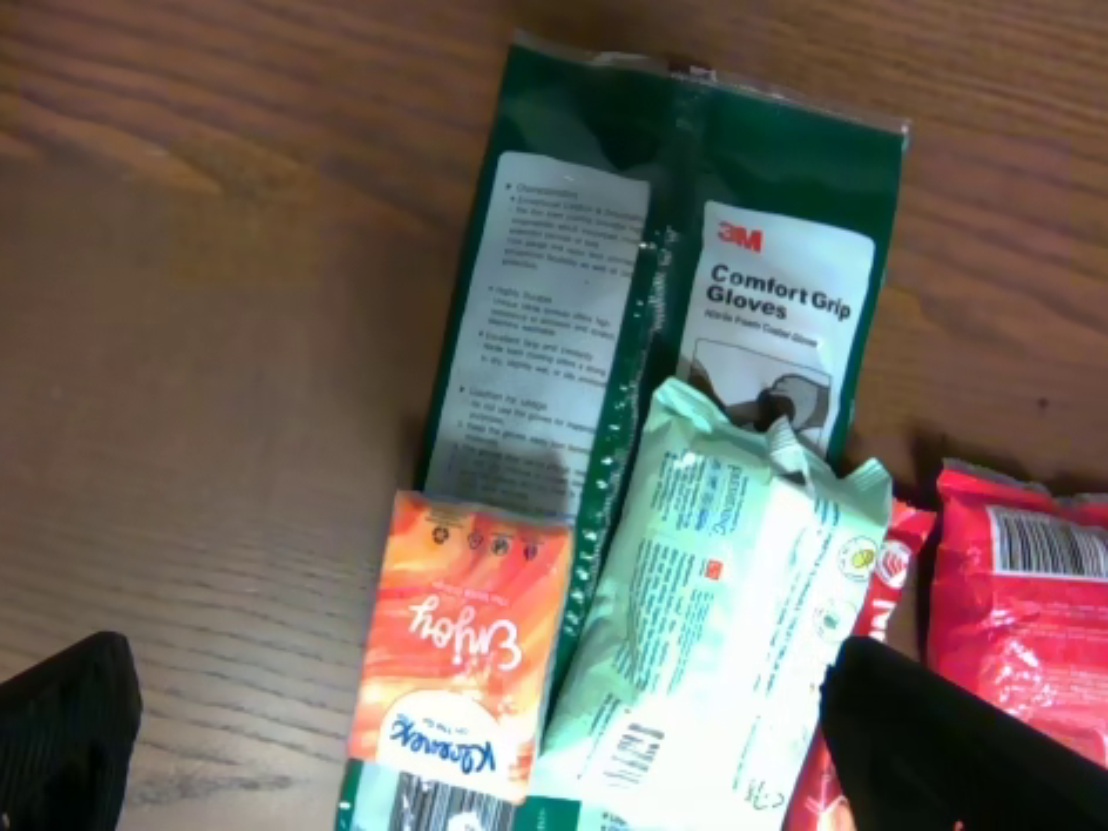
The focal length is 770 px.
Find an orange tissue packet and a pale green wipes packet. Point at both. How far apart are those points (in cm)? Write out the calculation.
Orange tissue packet: pixel (473, 592), depth: about 20.4 cm
Pale green wipes packet: pixel (747, 536), depth: about 21.5 cm
Gap across the image: about 7.9 cm
Depth gap = 21.5 - 20.4 = 1.1 cm
Distance = sqrt(gap across the image^2 + depth gap^2) = sqrt(7.9^2 + 1.1^2) = 8.0 cm
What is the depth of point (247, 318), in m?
0.25
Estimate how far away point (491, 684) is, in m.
0.20
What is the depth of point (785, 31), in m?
0.27
